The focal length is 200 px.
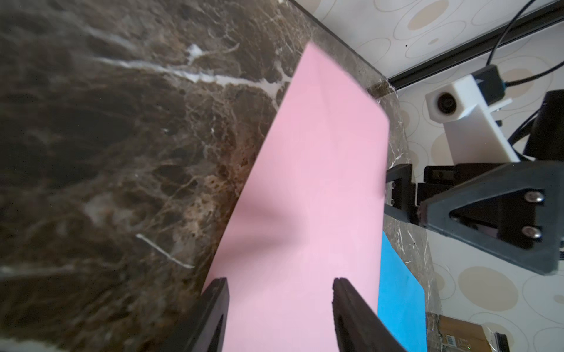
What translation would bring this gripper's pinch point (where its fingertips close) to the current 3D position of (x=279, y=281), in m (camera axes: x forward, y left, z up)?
(0.028, 0.000, -0.012)

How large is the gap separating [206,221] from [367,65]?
386mm

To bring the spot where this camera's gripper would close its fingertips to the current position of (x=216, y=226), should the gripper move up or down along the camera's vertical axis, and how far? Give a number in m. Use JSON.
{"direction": "up", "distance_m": 0.025}

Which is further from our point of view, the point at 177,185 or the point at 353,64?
the point at 353,64

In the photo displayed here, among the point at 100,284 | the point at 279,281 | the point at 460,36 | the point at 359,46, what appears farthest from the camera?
the point at 460,36

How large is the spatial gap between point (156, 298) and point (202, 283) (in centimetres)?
1.9

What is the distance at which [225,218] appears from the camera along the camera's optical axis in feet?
0.355

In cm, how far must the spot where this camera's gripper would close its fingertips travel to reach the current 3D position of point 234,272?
2.7

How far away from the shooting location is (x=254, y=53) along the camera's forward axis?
0.146 meters

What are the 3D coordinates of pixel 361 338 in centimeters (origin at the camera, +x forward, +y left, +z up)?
(6.4, -2.7, -5.0)

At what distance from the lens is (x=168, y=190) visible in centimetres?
9.0

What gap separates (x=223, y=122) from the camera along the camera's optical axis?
0.117m

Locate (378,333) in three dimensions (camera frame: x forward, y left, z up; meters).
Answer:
(0.063, -0.032, -0.047)

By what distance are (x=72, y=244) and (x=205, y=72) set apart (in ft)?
0.310

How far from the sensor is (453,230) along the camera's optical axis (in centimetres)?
12.7

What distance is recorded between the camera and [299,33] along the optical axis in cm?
19.8

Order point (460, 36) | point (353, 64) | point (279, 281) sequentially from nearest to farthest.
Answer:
1. point (279, 281)
2. point (353, 64)
3. point (460, 36)

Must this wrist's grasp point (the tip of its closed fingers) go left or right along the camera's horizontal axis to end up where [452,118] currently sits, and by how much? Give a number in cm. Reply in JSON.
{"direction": "right", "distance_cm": 14.0}

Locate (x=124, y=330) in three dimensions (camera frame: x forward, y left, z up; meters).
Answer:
(0.072, 0.057, -0.053)

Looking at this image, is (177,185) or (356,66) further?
(356,66)

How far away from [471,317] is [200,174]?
77.5cm

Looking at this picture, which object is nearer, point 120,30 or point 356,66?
point 120,30

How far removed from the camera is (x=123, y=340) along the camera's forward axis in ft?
0.235

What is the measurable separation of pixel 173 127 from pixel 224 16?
3.38 inches

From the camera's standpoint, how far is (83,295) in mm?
66

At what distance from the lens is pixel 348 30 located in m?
0.323

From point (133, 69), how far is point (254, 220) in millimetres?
91
